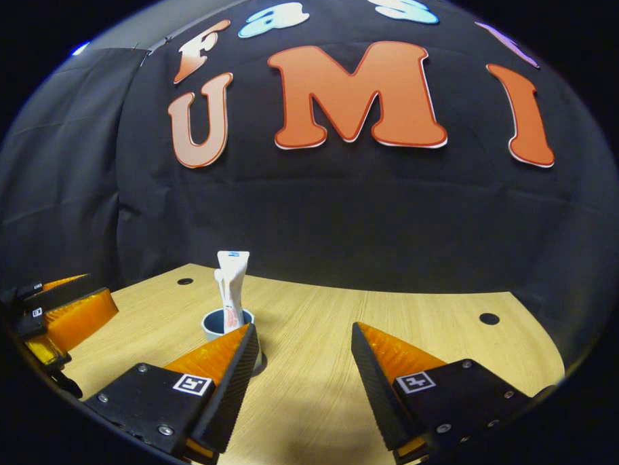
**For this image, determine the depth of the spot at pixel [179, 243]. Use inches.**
27.6 in

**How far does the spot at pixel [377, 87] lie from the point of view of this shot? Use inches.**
12.3 in

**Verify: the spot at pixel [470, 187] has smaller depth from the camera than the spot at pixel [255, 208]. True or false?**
true

